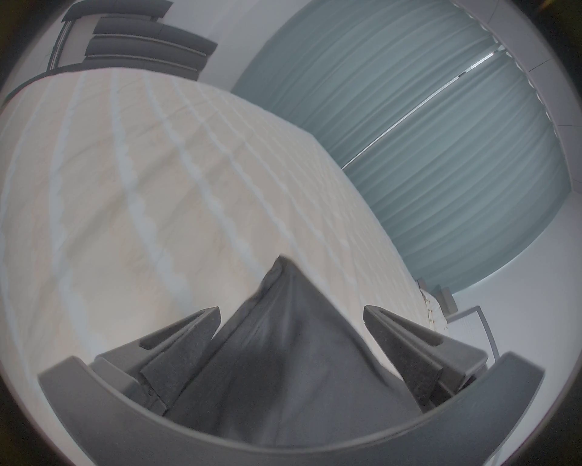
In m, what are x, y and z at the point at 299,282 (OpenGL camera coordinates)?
(0.010, -0.056, -0.174)

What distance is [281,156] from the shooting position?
1.226ft

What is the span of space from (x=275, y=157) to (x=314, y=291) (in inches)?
11.90

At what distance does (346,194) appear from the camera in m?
0.644

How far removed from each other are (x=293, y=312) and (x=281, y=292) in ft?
0.081

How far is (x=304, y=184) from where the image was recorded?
0.371m

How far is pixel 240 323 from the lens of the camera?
0.116 metres

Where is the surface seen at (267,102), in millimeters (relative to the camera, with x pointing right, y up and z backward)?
(-241, 1368, -1341)

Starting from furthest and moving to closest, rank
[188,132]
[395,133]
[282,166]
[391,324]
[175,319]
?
1. [395,133]
2. [282,166]
3. [188,132]
4. [175,319]
5. [391,324]

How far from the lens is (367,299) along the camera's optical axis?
0.291m

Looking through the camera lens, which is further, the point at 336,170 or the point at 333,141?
the point at 333,141

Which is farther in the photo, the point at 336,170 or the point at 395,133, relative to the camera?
the point at 395,133

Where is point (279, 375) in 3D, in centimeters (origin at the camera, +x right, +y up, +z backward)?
(-1.0, -12.1, -10.5)

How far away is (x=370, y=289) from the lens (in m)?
0.325

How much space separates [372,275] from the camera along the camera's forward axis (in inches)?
14.87

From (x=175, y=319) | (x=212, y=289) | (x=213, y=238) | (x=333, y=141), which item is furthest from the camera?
(x=333, y=141)

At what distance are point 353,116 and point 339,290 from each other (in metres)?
1.412

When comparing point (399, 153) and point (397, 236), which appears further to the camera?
point (397, 236)

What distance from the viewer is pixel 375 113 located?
3.200ft

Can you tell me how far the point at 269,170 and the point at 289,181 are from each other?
0.054 meters

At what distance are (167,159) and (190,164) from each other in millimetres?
30

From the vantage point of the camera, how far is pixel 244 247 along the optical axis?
164mm

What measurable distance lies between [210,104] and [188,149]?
0.229 metres
